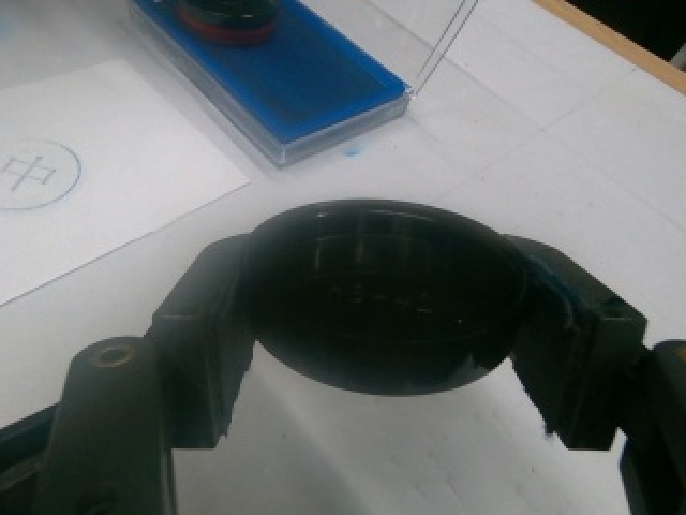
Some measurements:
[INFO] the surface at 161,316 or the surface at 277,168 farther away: the surface at 277,168
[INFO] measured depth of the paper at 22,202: 6.8 inches
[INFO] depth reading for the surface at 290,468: 5.4 inches
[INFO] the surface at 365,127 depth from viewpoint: 9.3 inches
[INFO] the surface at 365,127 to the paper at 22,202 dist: 6.0 inches
